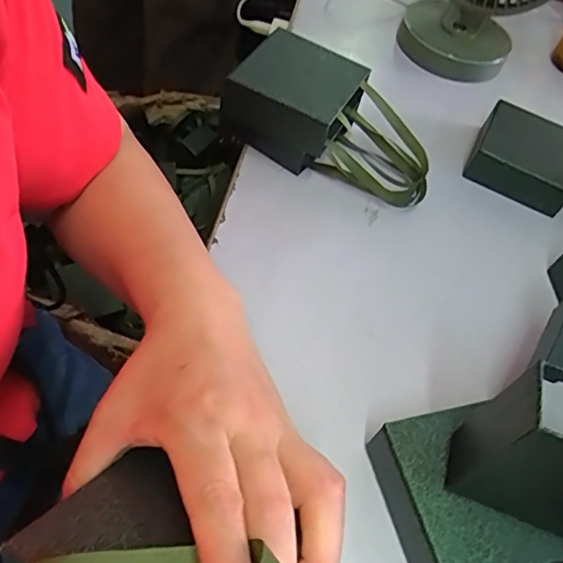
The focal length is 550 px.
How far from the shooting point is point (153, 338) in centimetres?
27.4

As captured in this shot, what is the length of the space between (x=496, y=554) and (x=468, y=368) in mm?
175

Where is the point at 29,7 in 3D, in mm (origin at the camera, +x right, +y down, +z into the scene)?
(-118, -129, 259)

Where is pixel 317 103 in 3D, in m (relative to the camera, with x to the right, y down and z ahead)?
(0.027, -0.133, 0.411)

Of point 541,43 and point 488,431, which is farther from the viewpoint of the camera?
point 541,43

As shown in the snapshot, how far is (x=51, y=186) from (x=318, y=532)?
248mm

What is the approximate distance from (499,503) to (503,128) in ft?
1.16

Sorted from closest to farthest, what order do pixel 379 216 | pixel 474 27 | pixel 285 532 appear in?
pixel 285 532, pixel 379 216, pixel 474 27

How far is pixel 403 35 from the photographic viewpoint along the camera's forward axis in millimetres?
594

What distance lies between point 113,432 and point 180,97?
81.4 centimetres

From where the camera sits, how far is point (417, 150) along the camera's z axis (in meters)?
0.46

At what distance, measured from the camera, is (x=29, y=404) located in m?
0.39

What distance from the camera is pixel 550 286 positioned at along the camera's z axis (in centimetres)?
45.1

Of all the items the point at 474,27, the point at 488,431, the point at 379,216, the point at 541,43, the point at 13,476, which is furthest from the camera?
the point at 541,43

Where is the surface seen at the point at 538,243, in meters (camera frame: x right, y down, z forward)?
(0.227, -0.034, 0.487)

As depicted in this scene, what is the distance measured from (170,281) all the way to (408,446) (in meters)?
0.16

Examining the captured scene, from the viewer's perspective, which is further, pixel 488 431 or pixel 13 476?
pixel 13 476

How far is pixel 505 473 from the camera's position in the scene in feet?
0.89

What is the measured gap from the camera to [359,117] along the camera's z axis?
18.52 inches

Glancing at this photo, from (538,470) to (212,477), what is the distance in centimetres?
15.8

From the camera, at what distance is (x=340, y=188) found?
0.47 m

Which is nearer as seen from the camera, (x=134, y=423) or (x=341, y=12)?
(x=134, y=423)

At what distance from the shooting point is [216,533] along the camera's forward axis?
0.19 meters
